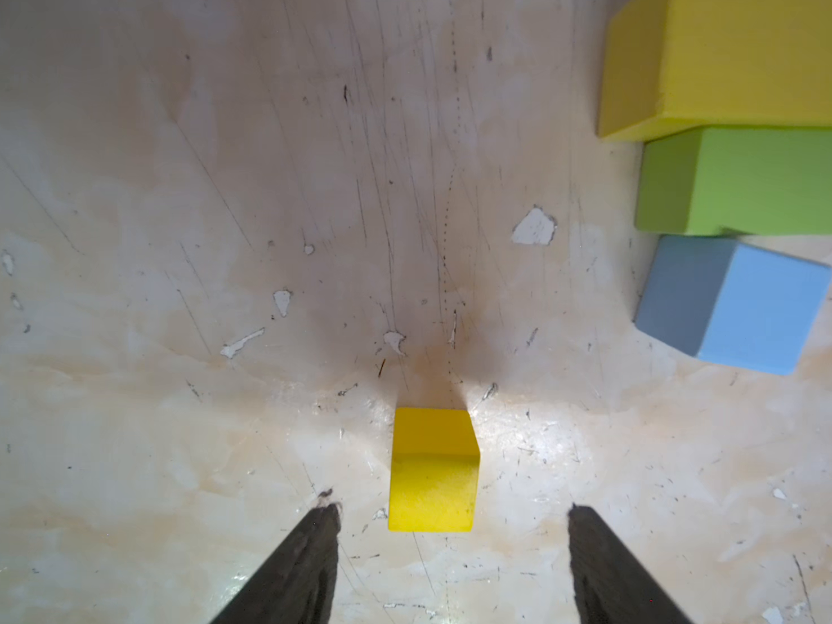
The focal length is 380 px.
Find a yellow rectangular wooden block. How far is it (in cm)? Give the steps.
Pixel: (436, 449)
Endpoints: (392, 468), (477, 473)
Apparent span = sqrt((477 - 392)^2 + (473 - 468)^2) = 85 px
Physical span ≈ 2.4 cm
Distance = focal length * physical span / apparent span = 380 * 2.4 / 85 = 10.7 cm
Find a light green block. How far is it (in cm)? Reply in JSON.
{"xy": [725, 179], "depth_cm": 9.7}
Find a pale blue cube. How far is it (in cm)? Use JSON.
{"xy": [732, 299], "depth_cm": 10.0}
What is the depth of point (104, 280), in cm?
10.9
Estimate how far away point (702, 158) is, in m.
0.095
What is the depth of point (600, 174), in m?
0.116
